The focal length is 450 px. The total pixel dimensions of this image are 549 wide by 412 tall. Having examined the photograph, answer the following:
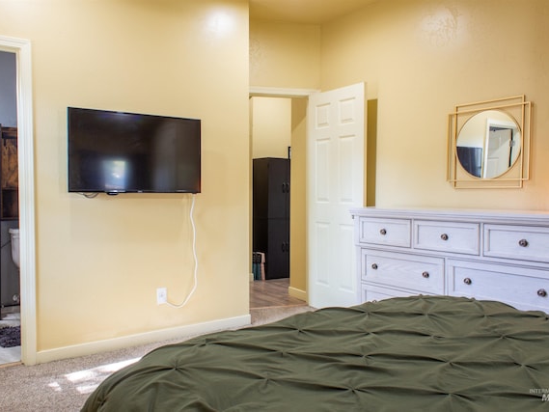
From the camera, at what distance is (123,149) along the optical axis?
10.1 ft

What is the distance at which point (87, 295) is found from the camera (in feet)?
10.2

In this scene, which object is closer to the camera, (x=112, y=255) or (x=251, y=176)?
(x=112, y=255)

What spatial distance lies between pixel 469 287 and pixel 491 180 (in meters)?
0.86

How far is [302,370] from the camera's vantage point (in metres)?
1.11

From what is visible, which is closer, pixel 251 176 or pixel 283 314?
pixel 283 314

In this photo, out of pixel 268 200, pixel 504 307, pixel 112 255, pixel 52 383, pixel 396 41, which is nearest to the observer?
pixel 504 307

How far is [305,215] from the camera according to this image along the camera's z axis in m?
4.94

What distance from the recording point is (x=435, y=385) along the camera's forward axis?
101 cm

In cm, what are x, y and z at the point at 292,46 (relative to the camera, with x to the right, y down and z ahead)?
(18, -161, 451)

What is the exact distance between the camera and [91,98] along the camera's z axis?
3.09 meters

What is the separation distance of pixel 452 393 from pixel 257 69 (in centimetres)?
386

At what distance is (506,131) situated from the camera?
3126 millimetres

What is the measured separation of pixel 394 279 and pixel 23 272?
99.3 inches

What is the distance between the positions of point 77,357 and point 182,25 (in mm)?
2571

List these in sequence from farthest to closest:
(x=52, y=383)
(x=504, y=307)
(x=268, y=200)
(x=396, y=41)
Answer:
(x=268, y=200) → (x=396, y=41) → (x=52, y=383) → (x=504, y=307)

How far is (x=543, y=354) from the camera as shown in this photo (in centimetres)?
122

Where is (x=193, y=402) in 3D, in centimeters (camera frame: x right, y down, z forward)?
(-17, 41, 94)

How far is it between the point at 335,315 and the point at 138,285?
84.0 inches

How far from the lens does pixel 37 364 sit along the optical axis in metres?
2.91

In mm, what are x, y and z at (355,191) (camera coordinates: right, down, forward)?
(735, -131, 4067)

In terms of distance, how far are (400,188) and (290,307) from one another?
164 centimetres

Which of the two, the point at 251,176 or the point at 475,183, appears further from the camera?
the point at 251,176
